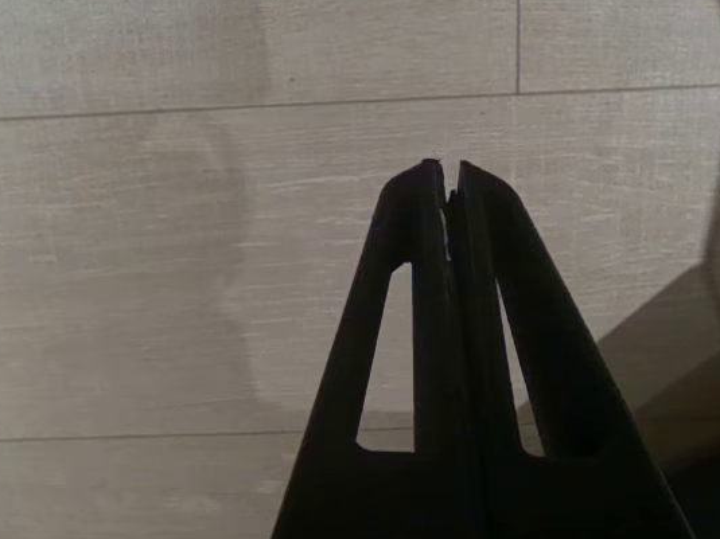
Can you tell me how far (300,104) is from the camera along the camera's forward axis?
43.5 cm

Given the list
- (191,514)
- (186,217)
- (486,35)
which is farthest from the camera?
(191,514)

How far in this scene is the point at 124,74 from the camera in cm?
43.1

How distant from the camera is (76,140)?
447mm

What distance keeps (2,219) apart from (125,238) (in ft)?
0.22

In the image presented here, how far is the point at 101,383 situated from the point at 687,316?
0.33m

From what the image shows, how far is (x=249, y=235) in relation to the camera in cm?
46.7

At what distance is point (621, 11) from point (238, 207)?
0.705 feet

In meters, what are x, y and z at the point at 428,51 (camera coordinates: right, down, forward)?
(0.034, -0.107, 0.422)

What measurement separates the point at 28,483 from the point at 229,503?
124mm

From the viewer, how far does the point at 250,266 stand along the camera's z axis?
47.5 cm

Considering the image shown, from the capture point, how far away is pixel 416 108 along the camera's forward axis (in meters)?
0.43

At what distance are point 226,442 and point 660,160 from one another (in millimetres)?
294

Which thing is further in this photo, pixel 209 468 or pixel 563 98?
pixel 209 468

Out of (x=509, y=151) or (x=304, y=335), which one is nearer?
(x=509, y=151)

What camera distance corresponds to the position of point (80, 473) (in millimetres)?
540

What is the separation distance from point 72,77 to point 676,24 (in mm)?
297

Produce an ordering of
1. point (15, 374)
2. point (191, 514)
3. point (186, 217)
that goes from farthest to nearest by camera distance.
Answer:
point (191, 514) → point (15, 374) → point (186, 217)

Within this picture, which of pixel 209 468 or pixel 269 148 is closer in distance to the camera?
pixel 269 148

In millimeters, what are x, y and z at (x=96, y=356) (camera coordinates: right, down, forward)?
(-150, 49, 503)

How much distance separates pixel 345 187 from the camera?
17.87 inches

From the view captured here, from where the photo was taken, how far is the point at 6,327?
1.631 ft

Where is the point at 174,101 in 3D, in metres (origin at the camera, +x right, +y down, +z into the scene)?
(-0.093, -0.085, 0.437)
